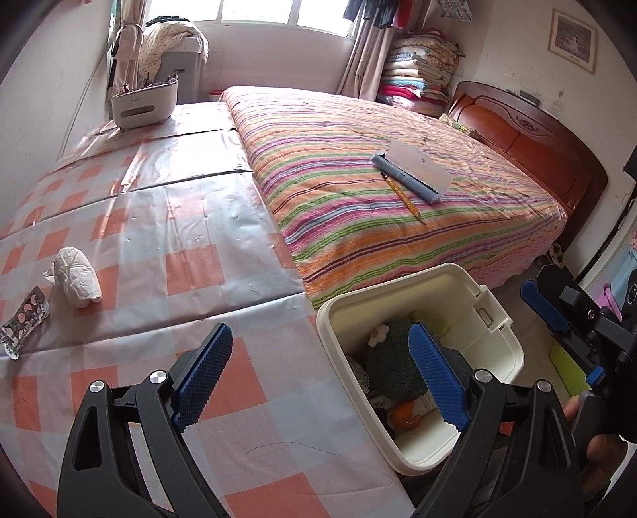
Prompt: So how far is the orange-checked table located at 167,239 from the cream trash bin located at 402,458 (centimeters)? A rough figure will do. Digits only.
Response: 30

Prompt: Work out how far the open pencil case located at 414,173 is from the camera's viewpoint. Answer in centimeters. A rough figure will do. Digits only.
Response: 43

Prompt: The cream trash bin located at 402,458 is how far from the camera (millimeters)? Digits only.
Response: 122

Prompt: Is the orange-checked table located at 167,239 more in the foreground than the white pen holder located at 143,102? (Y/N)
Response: Y

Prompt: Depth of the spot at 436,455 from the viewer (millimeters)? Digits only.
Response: 128

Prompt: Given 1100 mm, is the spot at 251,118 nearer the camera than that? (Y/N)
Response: Y

